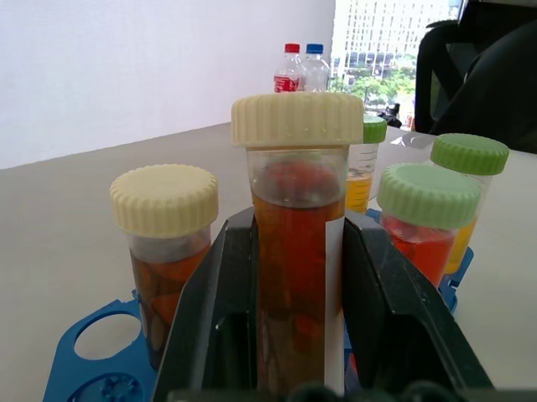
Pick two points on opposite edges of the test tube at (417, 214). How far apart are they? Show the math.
Physical size ≈ 3.3 cm
Opposite edges: (377, 194), (456, 234)
Size in pixels = √((456 - 377)² + (234 - 194)²) = 89 px
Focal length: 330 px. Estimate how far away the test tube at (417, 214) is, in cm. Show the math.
Distance = focal length · physical size / size in pixels = 330 · 3.3 / 89 = 12.2 cm
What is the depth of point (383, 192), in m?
0.128
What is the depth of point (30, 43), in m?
0.456
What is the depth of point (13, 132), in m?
0.471
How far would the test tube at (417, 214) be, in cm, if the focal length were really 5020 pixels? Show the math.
Distance = focal length · physical size / size in pixels = 5020 · 3.3 / 89 = 186.1 cm
